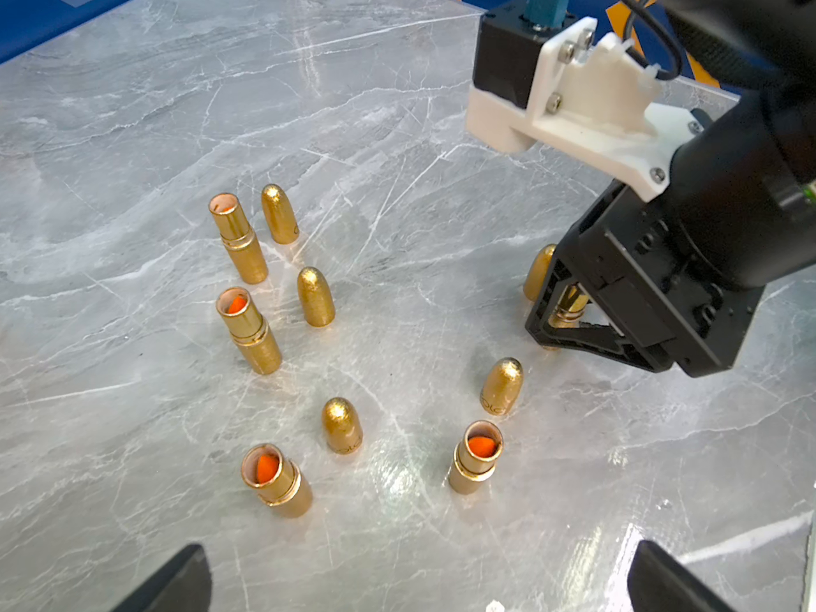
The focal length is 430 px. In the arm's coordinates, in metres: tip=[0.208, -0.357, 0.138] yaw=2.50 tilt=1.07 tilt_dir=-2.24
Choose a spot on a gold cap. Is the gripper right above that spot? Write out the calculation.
Gold cap: pixel (310, 283)
Going straight down, the gripper lands at: (411, 599)
Error right in the picture ~ -0.060 m
Error up in the picture ~ 0.142 m
Picture right, in the arm's axes = (cos(yaw), sin(yaw)) = (cos(2.50), sin(2.50)) = (-0.801, 0.598)
Picture up, in the arm's axes = (-sin(yaw), cos(yaw)) = (-0.598, -0.801)
Move = error right * picture right + error up * picture up = -0.060 * (-0.801, 0.598) + 0.142 * (-0.598, -0.801) = (-0.037, -0.150) m
Goal = tip + move = (0.208, -0.357) + (-0.037, -0.150) = (0.171, -0.507) m
Length of the move = sqrt((-0.037)**2 + (-0.150)**2) = 0.154 m
Lined up (within 0.02 m)? 0.154 >= 0.02, so no
